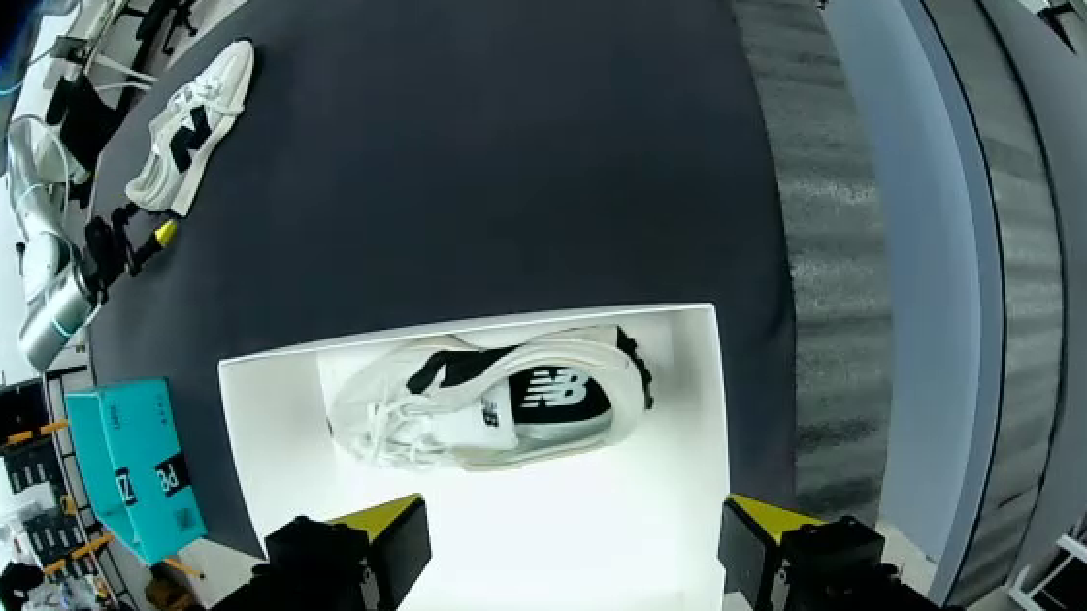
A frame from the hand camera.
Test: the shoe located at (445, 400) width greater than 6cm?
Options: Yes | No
Yes
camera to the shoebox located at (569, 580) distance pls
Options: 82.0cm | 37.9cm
37.9cm
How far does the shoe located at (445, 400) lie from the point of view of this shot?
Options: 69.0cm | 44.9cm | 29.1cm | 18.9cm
29.1cm
